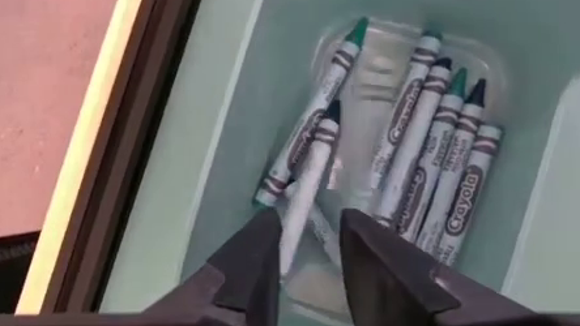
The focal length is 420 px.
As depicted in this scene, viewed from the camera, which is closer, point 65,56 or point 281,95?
point 281,95

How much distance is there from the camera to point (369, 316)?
8.0 centimetres

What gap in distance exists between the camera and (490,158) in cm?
16.7

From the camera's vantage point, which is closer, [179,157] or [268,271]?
[268,271]

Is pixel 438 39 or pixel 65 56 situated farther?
pixel 65 56

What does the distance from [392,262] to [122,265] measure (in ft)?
0.567

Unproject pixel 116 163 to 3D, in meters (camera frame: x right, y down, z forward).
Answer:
(-0.081, 0.000, 0.194)

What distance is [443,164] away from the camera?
17.2 centimetres

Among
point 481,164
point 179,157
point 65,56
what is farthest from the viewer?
point 65,56

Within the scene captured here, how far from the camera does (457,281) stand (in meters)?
0.070

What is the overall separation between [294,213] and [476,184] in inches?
2.80

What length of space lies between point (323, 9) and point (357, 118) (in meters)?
0.050

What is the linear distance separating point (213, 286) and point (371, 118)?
13.1 cm

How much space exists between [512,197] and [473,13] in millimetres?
74

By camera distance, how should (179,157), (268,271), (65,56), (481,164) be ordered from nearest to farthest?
1. (268,271)
2. (481,164)
3. (179,157)
4. (65,56)

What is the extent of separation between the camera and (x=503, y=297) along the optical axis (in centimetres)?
6.4

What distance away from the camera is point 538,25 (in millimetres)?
148

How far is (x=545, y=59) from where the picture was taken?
15.3 cm

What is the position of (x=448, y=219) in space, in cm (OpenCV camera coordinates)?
(6.2, 2.2, 16.9)

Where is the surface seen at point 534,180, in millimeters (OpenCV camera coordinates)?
(79, 6, 140)

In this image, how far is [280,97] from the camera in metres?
0.182

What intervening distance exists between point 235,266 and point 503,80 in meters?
0.151

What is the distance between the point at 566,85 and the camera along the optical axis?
139mm
